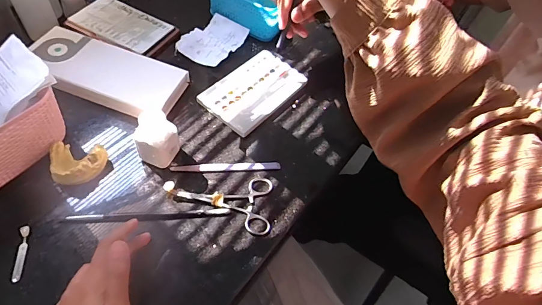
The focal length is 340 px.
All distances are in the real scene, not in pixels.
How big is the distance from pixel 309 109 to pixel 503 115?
0.947 ft

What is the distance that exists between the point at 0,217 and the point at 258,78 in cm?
37.3

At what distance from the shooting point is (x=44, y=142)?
1.329 ft

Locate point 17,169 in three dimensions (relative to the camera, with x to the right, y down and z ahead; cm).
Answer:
(-29.2, 1.9, 39.6)

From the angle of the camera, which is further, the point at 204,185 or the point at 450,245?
the point at 204,185

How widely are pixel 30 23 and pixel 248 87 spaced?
0.361m

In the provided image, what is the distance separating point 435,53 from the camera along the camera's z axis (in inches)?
10.33

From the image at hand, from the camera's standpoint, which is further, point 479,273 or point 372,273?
point 372,273

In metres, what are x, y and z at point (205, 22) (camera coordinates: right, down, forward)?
(-0.116, -0.231, 0.611)

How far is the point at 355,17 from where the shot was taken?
0.277 m

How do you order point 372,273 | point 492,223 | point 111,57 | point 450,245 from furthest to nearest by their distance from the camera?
1. point 372,273
2. point 111,57
3. point 450,245
4. point 492,223

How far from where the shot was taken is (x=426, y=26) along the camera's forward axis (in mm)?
260

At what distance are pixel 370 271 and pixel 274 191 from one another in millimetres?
727

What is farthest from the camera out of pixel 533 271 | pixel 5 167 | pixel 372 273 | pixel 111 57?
pixel 372 273

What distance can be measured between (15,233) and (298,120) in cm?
37.6

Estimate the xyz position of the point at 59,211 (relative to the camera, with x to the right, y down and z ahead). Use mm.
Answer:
(-238, 66, 386)

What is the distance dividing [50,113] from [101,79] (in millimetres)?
99

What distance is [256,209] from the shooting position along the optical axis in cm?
42.3

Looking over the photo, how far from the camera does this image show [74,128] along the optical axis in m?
0.460

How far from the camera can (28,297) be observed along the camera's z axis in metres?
0.339

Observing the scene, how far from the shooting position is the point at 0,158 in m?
0.366

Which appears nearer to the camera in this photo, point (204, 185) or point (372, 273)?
point (204, 185)

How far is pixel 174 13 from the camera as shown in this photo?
0.623 meters
